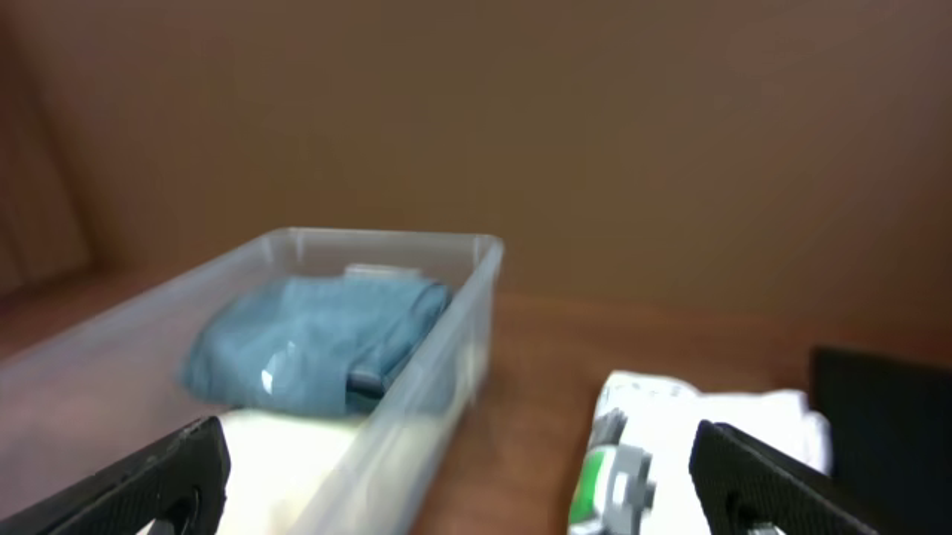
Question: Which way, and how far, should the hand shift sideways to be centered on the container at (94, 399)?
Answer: From here, 28.6 cm to the left.

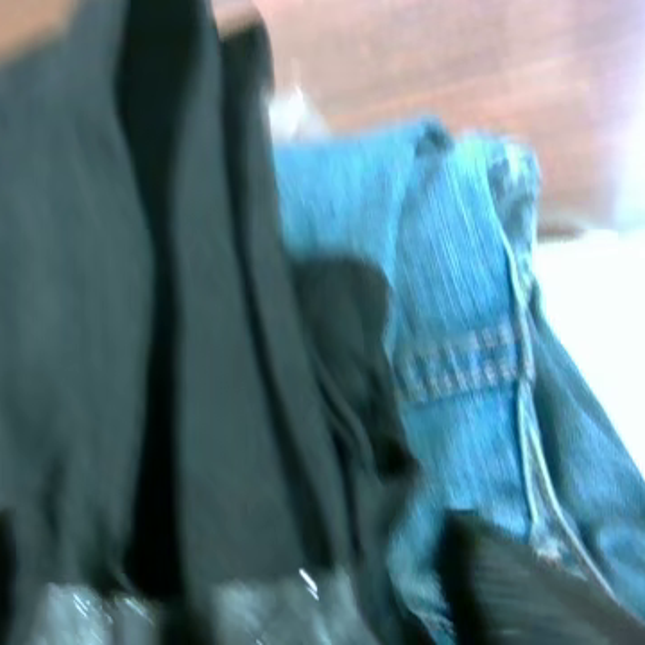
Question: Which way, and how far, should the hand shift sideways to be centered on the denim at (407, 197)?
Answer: From here, 4.0 cm to the right.

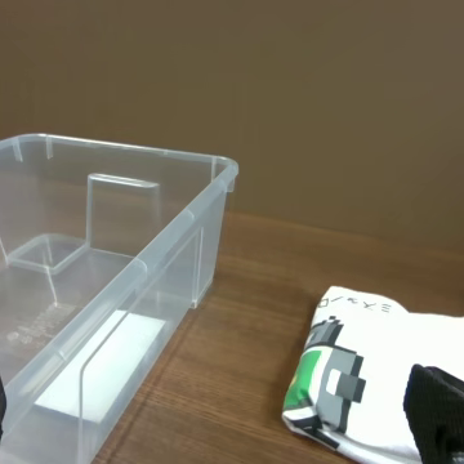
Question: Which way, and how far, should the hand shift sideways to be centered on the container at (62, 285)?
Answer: From here, 16.7 cm to the left.

